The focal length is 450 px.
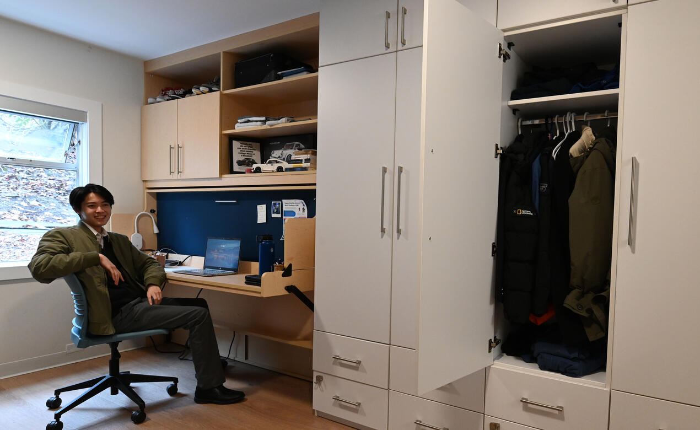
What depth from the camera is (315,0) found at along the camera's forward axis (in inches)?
114

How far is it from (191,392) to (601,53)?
3247mm

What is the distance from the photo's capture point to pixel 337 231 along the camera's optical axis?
2635 mm

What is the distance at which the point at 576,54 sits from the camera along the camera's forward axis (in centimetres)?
238

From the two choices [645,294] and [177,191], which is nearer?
[645,294]

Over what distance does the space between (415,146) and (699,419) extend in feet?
5.28

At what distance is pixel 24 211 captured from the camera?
3.61m

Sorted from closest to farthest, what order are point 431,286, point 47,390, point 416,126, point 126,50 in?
point 431,286, point 416,126, point 47,390, point 126,50

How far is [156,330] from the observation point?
288cm

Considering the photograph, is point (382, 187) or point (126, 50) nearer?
point (382, 187)

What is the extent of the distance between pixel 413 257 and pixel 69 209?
3.13 meters

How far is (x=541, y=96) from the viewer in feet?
7.31

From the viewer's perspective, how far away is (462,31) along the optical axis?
185 cm

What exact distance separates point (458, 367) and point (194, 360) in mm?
1766

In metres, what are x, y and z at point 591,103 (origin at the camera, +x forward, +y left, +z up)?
(2.19, -1.16, 0.54)

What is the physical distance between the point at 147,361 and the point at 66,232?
1.47 metres

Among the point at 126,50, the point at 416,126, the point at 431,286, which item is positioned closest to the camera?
the point at 431,286

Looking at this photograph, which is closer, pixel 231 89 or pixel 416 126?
pixel 416 126

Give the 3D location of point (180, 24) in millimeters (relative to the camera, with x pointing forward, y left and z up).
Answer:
(3330, 1241, 1395)

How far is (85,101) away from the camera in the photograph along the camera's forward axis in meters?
3.84

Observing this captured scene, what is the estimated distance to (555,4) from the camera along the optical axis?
6.57ft

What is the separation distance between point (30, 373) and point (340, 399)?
248cm

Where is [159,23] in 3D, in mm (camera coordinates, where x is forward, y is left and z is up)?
(3314, 1388, 1396)
